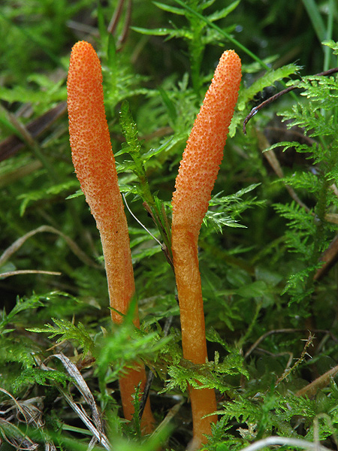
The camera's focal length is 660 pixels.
Question: Next: overall length of the cordyceps militaris mushroom at x=192, y=219. Measure in meters. A rough figure will do. Just the number.
Answer: 0.04

